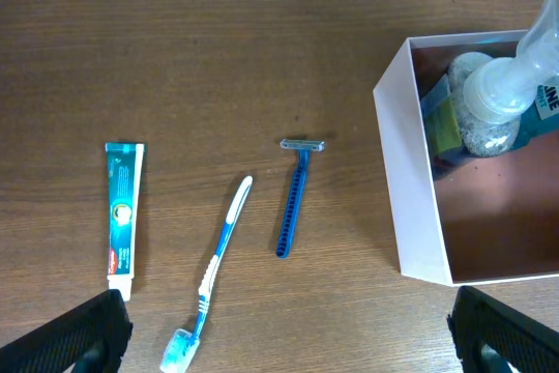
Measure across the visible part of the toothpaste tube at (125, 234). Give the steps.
Physical size ~ 14.5 cm
Edge pixels: (125, 143), (125, 300)
Apparent size = 300 - 143 = 157 px
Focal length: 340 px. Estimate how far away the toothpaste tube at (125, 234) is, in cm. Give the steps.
Distance = focal length * physical size / apparent size = 340 * 14.5 / 157 = 31.4 cm
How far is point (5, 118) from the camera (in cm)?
32.6
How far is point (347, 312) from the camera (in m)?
0.31
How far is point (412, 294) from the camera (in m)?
0.32
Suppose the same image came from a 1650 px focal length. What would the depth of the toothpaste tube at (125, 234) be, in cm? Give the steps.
Distance = focal length * physical size / apparent size = 1650 * 14.5 / 157 = 152.4 cm
